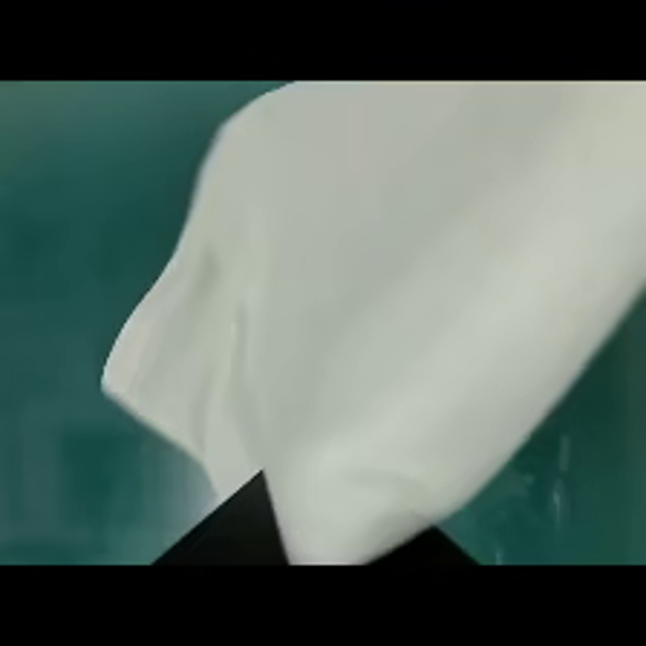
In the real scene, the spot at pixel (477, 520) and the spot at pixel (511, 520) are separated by 18 millimeters, point to point.
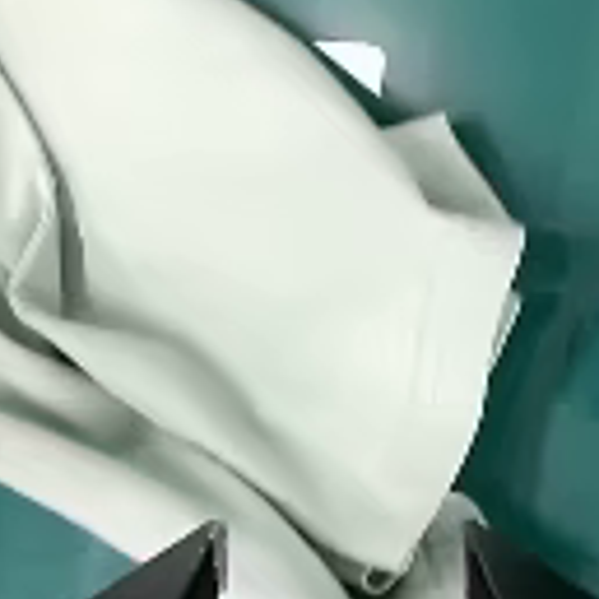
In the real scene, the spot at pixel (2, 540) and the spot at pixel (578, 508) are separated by 214 millimeters, point to point.
